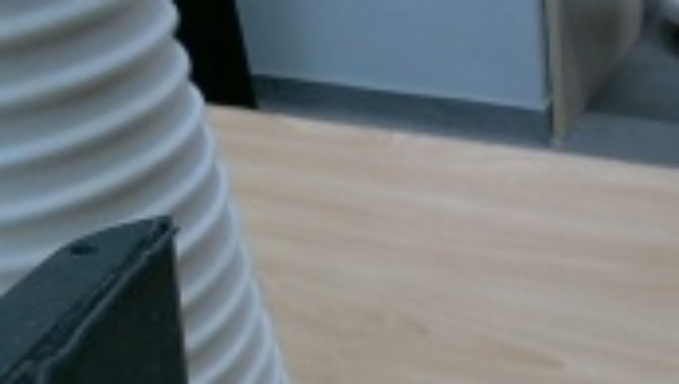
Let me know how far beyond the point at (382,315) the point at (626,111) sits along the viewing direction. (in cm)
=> 133.0
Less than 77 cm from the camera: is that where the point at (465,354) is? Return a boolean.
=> True
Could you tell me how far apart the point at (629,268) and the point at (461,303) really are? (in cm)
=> 9.2
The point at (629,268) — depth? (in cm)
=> 43.6
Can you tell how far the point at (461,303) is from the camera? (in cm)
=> 43.9
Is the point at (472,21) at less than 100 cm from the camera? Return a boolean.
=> False
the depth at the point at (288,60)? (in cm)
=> 207.2
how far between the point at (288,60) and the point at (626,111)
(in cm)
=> 80.1
